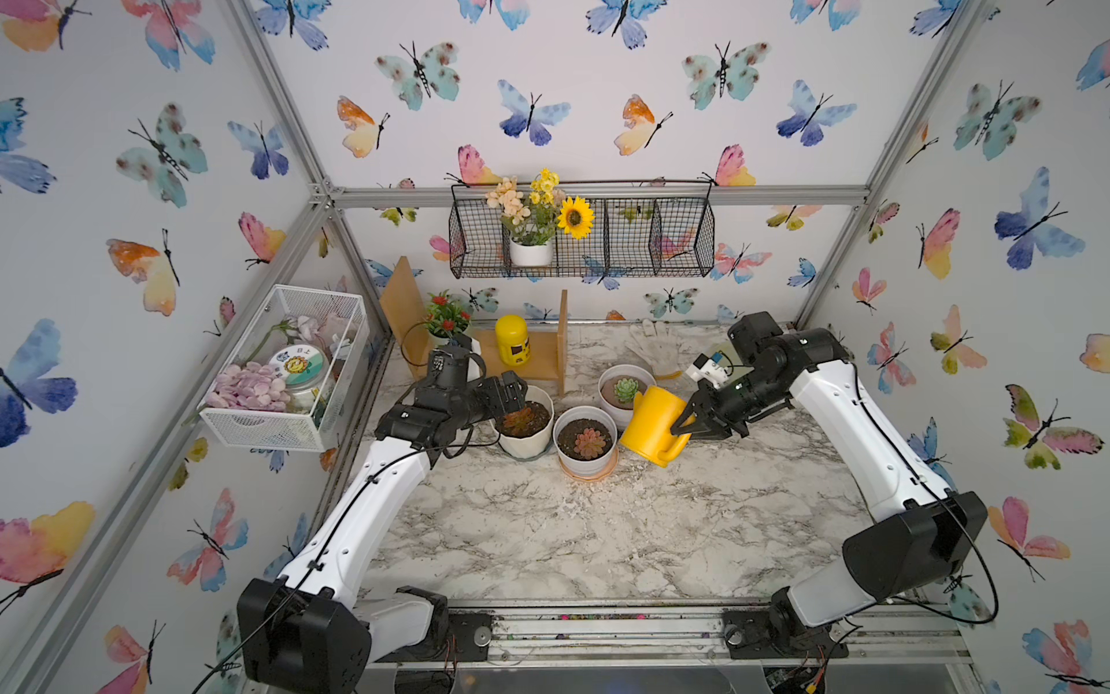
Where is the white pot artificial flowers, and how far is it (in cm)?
(533, 216), 87.7 cm
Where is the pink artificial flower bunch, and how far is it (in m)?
(242, 386), 0.595 m
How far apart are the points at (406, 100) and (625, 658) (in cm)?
108.4
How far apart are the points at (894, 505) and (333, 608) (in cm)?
54.1
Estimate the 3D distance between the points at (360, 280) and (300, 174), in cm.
27.5
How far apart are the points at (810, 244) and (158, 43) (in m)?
1.249
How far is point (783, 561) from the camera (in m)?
0.839
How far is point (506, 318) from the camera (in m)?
0.989
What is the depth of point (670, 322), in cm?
127.8
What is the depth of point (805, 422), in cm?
103.6
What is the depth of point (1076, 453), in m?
0.570
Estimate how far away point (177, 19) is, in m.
0.629
